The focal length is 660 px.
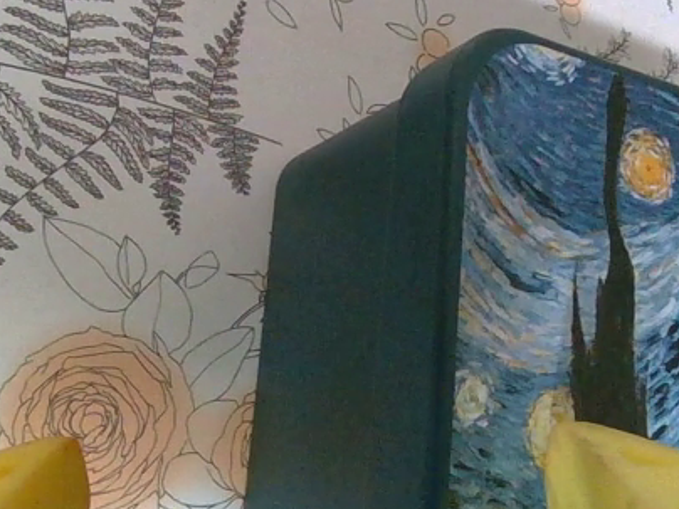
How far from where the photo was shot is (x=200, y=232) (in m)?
0.15

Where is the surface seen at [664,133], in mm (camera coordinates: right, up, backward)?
(56, 21, -114)

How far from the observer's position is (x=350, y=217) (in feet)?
0.39

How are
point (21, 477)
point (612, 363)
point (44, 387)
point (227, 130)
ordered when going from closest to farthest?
1. point (21, 477)
2. point (612, 363)
3. point (44, 387)
4. point (227, 130)

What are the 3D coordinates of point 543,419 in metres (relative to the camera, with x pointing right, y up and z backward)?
(0.029, -0.024, -0.097)

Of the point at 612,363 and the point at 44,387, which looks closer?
the point at 612,363

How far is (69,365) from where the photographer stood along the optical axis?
0.445 ft

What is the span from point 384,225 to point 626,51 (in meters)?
0.17

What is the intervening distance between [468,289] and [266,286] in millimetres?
74

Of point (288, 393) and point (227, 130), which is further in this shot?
point (227, 130)

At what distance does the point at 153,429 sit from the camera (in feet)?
0.47

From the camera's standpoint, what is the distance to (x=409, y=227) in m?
0.10

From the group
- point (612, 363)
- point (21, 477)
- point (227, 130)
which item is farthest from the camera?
point (227, 130)

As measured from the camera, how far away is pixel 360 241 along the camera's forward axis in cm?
11.4

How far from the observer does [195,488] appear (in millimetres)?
146

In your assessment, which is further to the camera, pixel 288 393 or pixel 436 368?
pixel 288 393

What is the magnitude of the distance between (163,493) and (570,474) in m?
0.09

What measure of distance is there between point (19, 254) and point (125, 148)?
0.107 ft

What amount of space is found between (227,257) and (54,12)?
0.223ft

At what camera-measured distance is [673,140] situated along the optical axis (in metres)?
0.12

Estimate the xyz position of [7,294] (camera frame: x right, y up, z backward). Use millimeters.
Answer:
(-69, -8, -131)

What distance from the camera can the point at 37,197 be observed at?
0.445 ft

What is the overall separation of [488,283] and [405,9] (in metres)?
0.12
